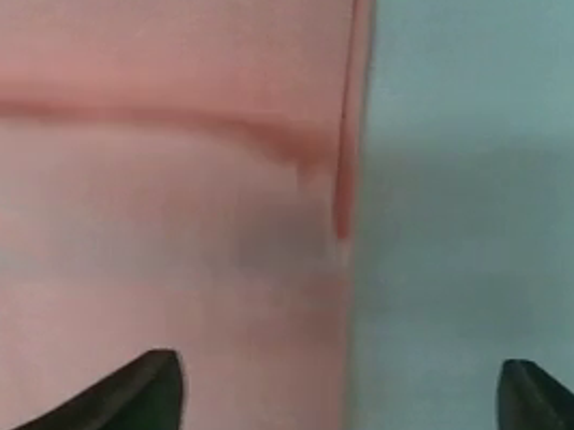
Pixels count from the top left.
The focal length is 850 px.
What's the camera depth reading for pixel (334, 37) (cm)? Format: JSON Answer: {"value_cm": 18.6}
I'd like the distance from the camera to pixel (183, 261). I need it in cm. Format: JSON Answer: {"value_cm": 21.3}
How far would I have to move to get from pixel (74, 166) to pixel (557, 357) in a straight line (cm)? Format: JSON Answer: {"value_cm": 13.2}
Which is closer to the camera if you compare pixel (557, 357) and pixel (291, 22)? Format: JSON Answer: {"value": "pixel (291, 22)"}
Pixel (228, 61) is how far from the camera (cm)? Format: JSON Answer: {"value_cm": 19.0}
